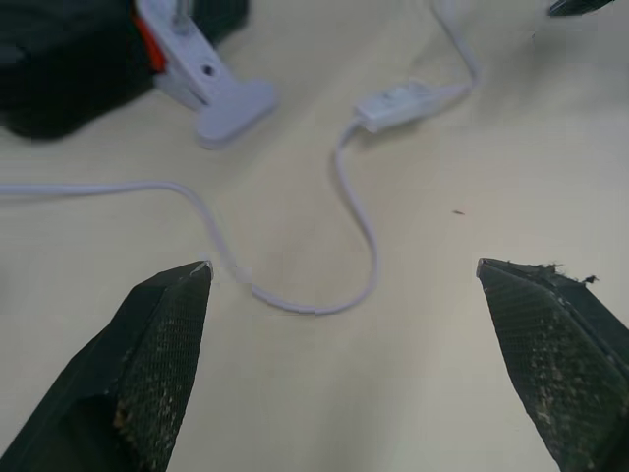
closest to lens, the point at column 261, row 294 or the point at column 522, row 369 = The point at column 522, row 369.
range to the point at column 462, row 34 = 14.9 in.
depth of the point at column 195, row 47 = 11.2 in.
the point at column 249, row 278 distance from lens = 9.0 in.
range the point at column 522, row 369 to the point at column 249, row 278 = 6.6 in.
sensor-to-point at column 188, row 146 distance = 11.4 in.
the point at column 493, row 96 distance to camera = 12.8 in.
